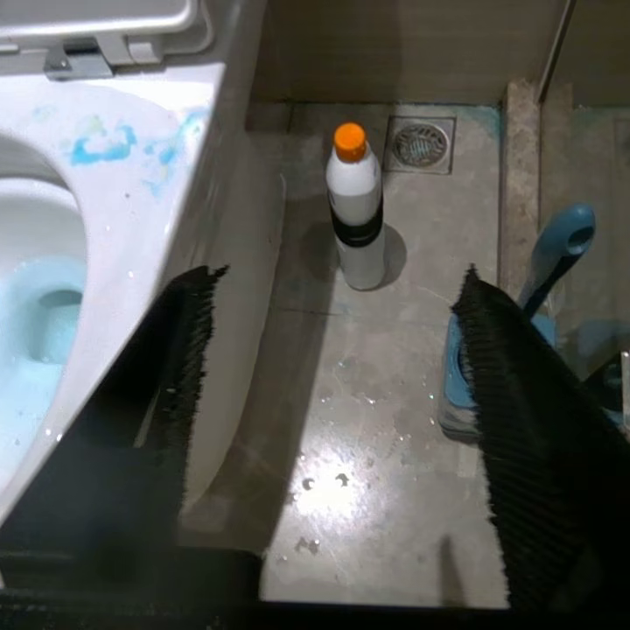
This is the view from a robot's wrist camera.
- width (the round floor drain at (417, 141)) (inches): 3.3
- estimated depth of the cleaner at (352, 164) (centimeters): 57.4
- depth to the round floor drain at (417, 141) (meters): 0.910
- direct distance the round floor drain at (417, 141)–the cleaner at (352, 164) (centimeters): 38.9
